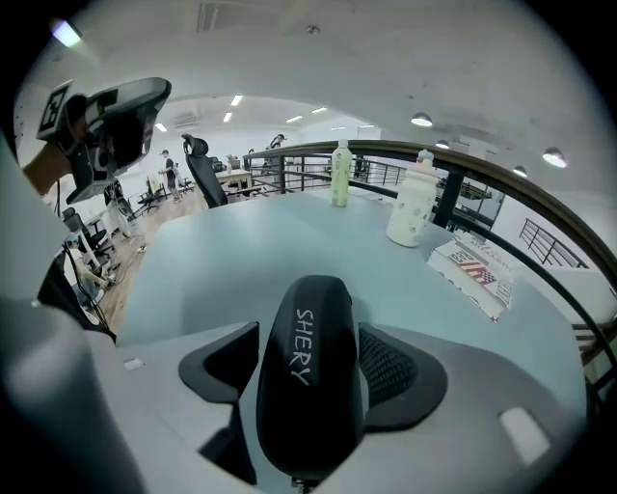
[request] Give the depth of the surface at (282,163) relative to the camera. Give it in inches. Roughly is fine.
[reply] 54in
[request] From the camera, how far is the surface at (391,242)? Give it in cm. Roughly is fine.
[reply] 31cm
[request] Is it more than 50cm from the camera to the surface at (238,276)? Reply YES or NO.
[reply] NO
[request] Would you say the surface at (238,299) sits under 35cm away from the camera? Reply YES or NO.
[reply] YES
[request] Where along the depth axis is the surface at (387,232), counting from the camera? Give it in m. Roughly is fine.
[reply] 0.32m
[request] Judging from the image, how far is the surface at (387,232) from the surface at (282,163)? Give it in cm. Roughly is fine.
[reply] 142cm
